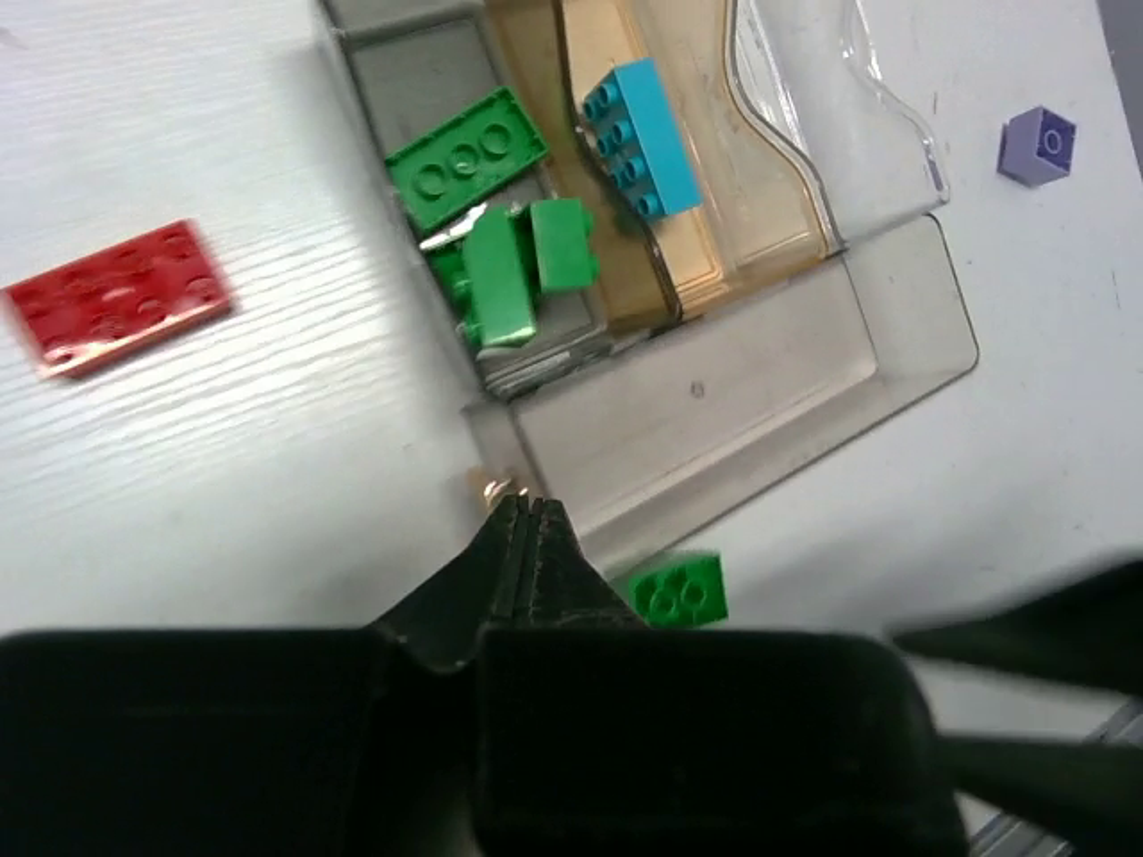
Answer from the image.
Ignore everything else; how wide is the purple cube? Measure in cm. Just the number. 3.9
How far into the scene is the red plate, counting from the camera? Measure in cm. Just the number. 23.6
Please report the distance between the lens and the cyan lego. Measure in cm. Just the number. 29.0
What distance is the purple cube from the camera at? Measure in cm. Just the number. 39.9
